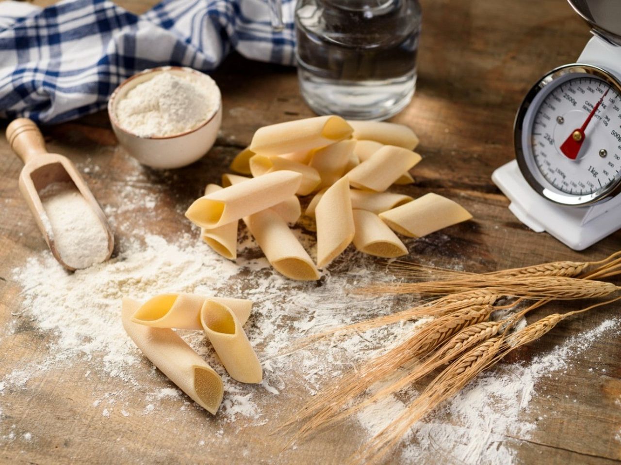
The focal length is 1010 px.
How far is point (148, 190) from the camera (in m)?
0.74
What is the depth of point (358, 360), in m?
0.64
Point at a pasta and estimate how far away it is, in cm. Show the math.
Pixel: (243, 199)
Endpoints: (188, 217), (301, 178)
Apparent size = sqrt((301 - 188)^2 + (217 - 178)^2) = 120 px
Real size ≈ 8.1 cm
Depth = focal length * real size / apparent size = 1010 * 8.1 / 120 = 68.2 cm
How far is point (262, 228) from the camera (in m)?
0.69
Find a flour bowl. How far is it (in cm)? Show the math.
Pixel: (174, 142)
Endpoints: (113, 128), (221, 118)
Apparent size = sqrt((221 - 113)^2 + (128 - 118)^2) = 108 px
Real size ≈ 7.8 cm
Depth = focal length * real size / apparent size = 1010 * 7.8 / 108 = 72.9 cm
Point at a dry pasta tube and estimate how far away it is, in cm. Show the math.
Pixel: (185, 310)
Endpoints: (133, 315), (251, 306)
Apparent size = sqrt((251 - 133)^2 + (315 - 306)^2) = 118 px
Real size ≈ 7.5 cm
Depth = focal length * real size / apparent size = 1010 * 7.5 / 118 = 64.2 cm
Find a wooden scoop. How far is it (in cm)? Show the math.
Pixel: (46, 176)
Endpoints: (13, 120), (106, 259)
Apparent size = sqrt((106 - 13)^2 + (259 - 120)^2) = 167 px
Real size ≈ 11.9 cm
Depth = focal length * real size / apparent size = 1010 * 11.9 / 167 = 72.0 cm
